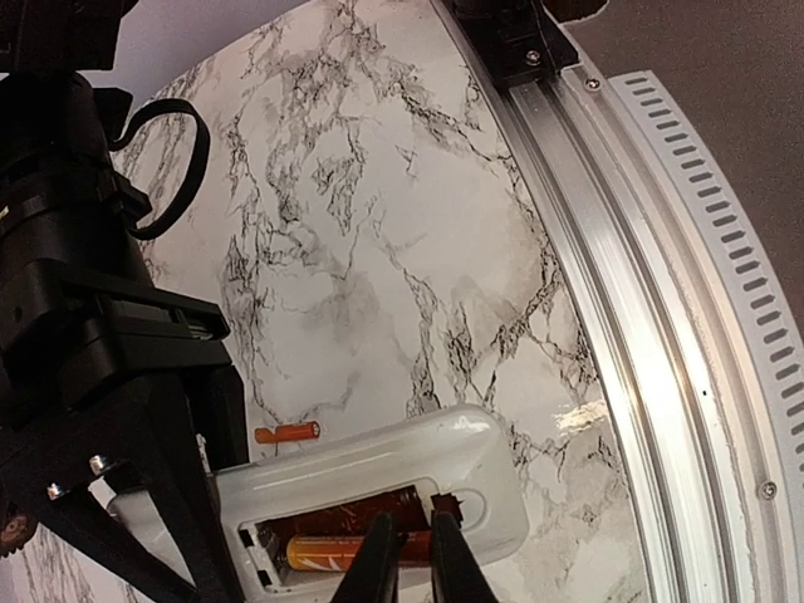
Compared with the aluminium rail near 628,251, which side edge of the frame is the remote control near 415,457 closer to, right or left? left
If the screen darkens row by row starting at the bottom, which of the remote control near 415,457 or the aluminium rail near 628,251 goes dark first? the remote control
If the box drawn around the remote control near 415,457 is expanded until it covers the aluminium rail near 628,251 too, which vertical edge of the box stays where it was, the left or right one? left
